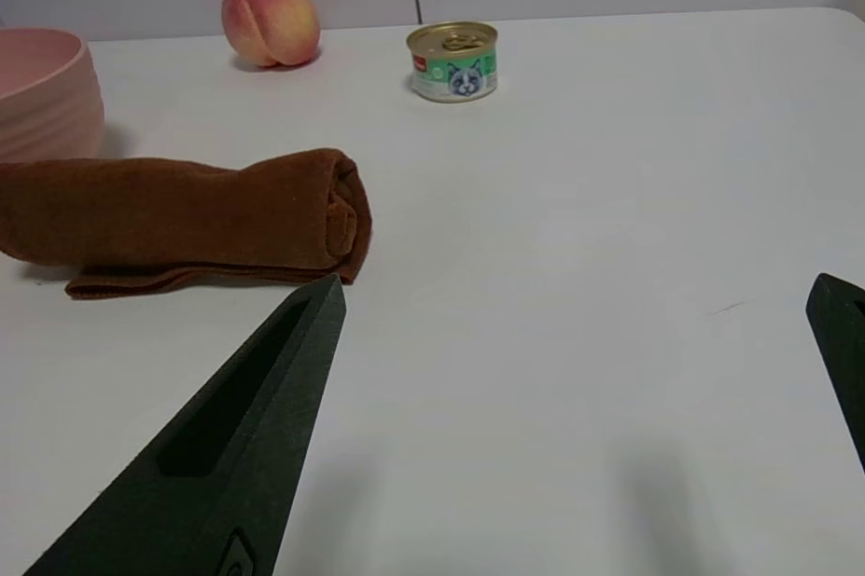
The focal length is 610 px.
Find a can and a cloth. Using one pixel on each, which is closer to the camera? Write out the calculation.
Can: at (453, 61), depth ≈ 42.6 cm
Cloth: at (172, 218), depth ≈ 27.1 cm
Comparison: 27.1 < 42.6
Closer to the camera: cloth
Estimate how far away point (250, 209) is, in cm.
27.0
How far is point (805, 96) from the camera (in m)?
0.428
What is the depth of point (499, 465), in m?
0.218
